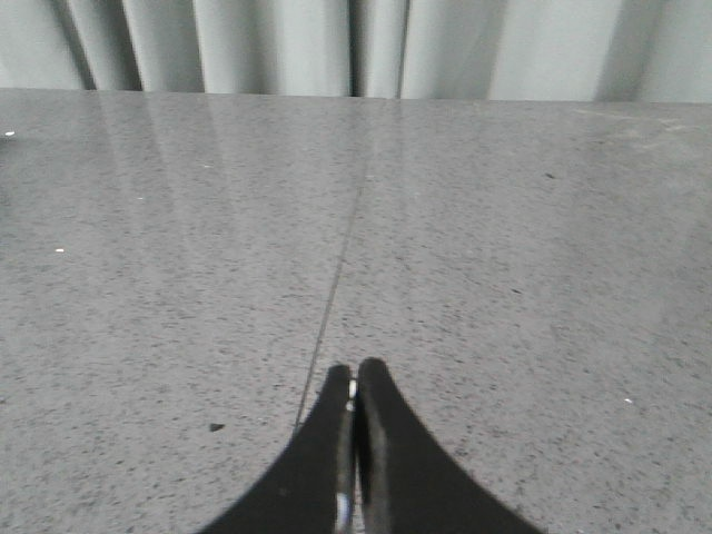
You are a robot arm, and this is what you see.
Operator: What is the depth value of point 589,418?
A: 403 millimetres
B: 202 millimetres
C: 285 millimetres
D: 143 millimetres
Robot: C
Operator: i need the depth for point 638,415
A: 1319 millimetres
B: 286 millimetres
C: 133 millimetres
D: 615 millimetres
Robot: B
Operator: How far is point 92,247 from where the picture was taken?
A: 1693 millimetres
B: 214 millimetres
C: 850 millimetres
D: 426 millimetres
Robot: D
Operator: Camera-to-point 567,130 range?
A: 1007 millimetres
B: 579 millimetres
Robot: B
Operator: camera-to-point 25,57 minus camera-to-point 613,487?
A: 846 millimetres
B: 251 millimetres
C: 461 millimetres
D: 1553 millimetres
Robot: C
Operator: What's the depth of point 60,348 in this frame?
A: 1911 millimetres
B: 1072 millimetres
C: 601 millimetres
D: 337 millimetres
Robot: D
